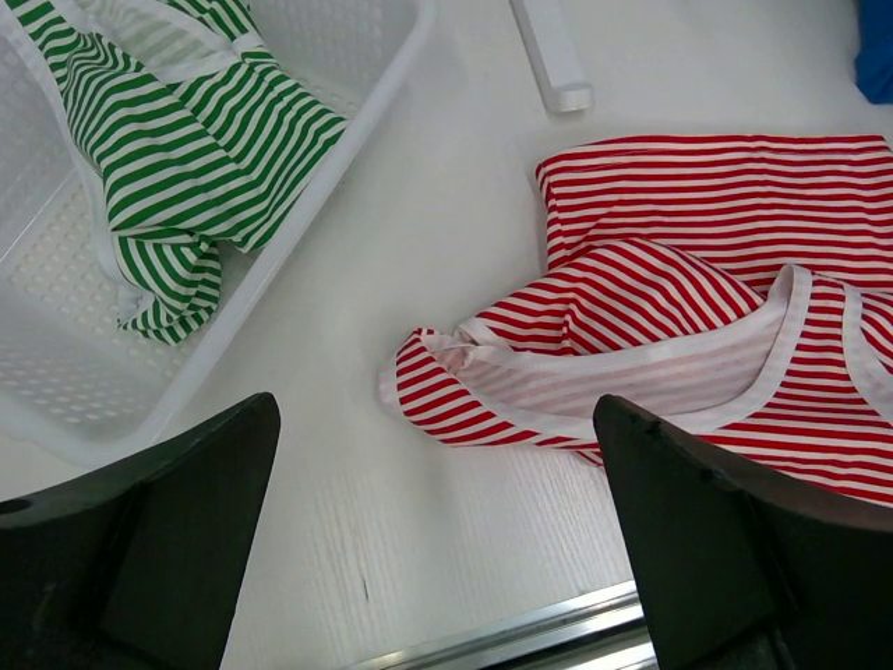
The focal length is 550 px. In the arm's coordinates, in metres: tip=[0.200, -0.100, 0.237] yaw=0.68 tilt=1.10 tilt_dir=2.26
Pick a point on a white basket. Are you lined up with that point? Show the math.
White basket: pixel (91, 391)
Where the gripper would land if lowered vertically: (446, 445)
Error right in the picture ≈ -0.218 m
Error up in the picture ≈ 0.028 m
Picture right, in the arm's axes = (cos(yaw), sin(yaw)) = (cos(0.68), sin(0.68)) = (0.778, 0.629)
Picture up, in the arm's axes = (-sin(yaw), cos(yaw)) = (-0.629, 0.778)
Move = error right × picture right + error up × picture up = -0.218 × (0.778, 0.629) + 0.028 × (-0.629, 0.778) = (-0.187, -0.115) m
New position = tip + move = (0.200, -0.100) + (-0.187, -0.115) = (0.013, -0.215) m
Length of the move = √((-0.187)² + (-0.115)²) = 0.220 m
Lined up (within 0.02 m)? 0.220 ≥ 0.02, so no
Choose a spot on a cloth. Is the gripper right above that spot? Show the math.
Cloth: pixel (197, 143)
Where the gripper would land if lowered vertically: (446, 445)
Error right in the picture ≈ -0.150 m
Error up in the picture ≈ 0.171 m
Picture right, in the arm's axes = (cos(yaw), sin(yaw)) = (cos(0.68), sin(0.68)) = (0.778, 0.629)
Picture up, in the arm's axes = (-sin(yaw), cos(yaw)) = (-0.629, 0.778)
Move = error right × picture right + error up × picture up = -0.150 × (0.778, 0.629) + 0.171 × (-0.629, 0.778) = (-0.224, 0.039) m
New position = tip + move = (0.200, -0.100) + (-0.224, 0.039) = (-0.024, -0.061) m
Length of the move = √((-0.224)² + 0.039²) = 0.227 m
Lined up (within 0.02 m)? 0.227 ≥ 0.02, so no
